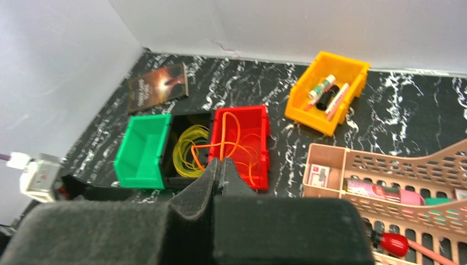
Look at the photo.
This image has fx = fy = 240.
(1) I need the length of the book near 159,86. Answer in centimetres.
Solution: I'd say 21.1cm.
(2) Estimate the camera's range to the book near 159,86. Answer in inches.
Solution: 30.8in.
